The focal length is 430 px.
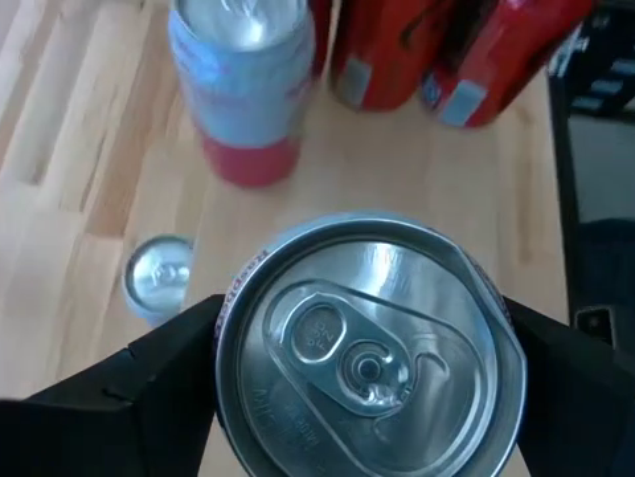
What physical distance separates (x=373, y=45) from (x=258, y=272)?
0.21 m

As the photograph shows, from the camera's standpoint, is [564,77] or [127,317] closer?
[127,317]

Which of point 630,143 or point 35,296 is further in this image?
point 630,143

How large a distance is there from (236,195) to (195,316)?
19.3 cm

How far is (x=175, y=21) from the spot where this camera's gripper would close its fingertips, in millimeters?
139

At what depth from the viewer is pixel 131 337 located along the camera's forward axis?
15.02 inches

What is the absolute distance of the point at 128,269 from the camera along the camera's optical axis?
282 millimetres

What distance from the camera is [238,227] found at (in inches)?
10.62

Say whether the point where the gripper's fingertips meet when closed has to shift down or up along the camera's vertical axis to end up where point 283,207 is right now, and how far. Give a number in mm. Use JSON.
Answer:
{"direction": "up", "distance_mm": 40}

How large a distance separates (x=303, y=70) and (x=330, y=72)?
0.407 ft

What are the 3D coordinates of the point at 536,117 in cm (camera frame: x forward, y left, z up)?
(49.8, -25.6, 14.2)

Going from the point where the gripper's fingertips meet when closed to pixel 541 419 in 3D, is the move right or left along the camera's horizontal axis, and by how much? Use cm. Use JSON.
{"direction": "right", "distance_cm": 3.2}

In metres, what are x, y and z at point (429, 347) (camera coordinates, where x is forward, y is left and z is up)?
(0.079, -0.021, -0.020)

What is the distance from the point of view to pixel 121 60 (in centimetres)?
47.0

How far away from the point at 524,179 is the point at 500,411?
45.1 centimetres

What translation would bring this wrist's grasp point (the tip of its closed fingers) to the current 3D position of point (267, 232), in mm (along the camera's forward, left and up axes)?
(161, 42, 24)

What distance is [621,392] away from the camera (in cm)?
6.1

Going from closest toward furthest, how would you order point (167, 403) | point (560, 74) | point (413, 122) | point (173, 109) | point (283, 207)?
point (167, 403), point (283, 207), point (413, 122), point (173, 109), point (560, 74)

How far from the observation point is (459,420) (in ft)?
0.24

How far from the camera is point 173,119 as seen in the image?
45.3 cm

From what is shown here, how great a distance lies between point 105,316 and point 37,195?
0.461 ft

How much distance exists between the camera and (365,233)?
8.5 centimetres

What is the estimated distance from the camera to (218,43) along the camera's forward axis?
16.7cm

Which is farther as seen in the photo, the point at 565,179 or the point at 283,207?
the point at 565,179

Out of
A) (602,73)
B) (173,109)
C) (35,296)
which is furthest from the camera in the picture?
(602,73)

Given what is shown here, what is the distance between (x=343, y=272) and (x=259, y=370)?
0.080ft

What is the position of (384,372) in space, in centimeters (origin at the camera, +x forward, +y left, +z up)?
(7.8, -1.2, -2.4)
